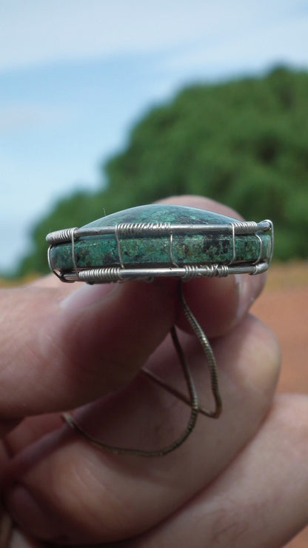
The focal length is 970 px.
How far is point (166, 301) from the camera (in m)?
0.207
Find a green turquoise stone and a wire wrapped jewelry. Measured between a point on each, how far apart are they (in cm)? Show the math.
Green turquoise stone: pixel (161, 243), depth ≈ 16.2 cm
Wire wrapped jewelry: pixel (163, 258), depth ≈ 16.3 cm
Gap across the image ≈ 0.3 cm
Depth gap = 16.3 - 16.2 = 0.1 cm
Distance = √(gap across the image² + depth gap²) = √(0.3² + 0.1²) = 0.3 cm
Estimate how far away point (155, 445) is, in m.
0.240
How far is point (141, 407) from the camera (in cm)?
24.2
